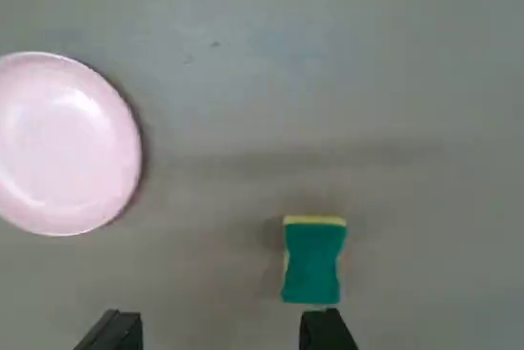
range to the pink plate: 41.2 centimeters
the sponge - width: 5.8 centimeters
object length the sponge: 10.1 centimeters
